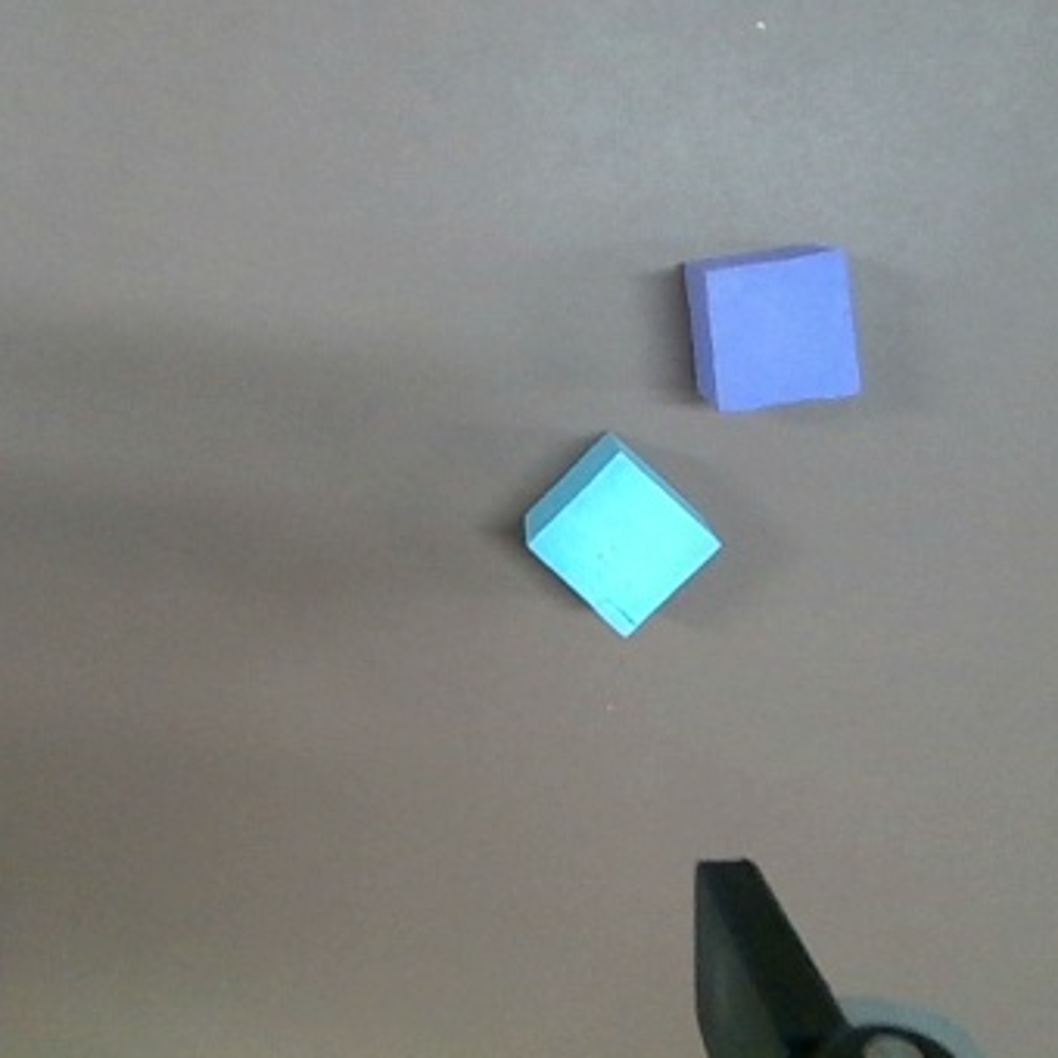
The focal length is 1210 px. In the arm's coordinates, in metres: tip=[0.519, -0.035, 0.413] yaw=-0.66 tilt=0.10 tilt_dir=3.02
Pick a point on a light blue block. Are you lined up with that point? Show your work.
Light blue block: at (614, 530)
Spot straight below the gripper: (471, 418)
Error right in the image ~ 0.064 m
Error up in the image ~ -0.040 m
Image right, in the arm's axes = (cos(yaw), sin(yaw)) = (cos(-0.66), sin(-0.66)) = (0.790, -0.613)
Image up, in the arm's axes = (-sin(yaw), cos(yaw)) = (0.613, 0.790)
Move = error right * image right + error up * image up = 0.064 * (0.790, -0.613) + (-0.040) * (0.613, 0.790) = (0.026, -0.071) m
Target = tip + move = (0.519, -0.035) + (0.026, -0.071) = (0.545, -0.106) m
Distance to move = sqrt(0.026**2 + (-0.071)**2) = 0.076 m
Lined up (within 0.02 m)? 0.076 >= 0.02, so no
